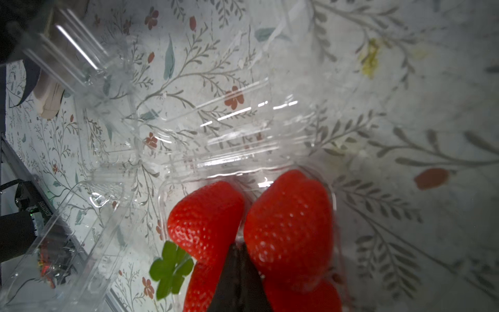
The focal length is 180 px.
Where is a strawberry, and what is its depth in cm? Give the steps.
Pixel: (205, 216)
Opposite edges: (177, 203), (236, 233)
Apparent span = √((236 − 177)² + (233 − 203)²) = 66 px
Physical span ≈ 3.7 cm
Depth = focal length × physical span / apparent span = 180 × 3.7 / 66 = 10.1 cm
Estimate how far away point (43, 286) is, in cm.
25.7
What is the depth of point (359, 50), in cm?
8.1
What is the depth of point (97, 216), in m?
0.209
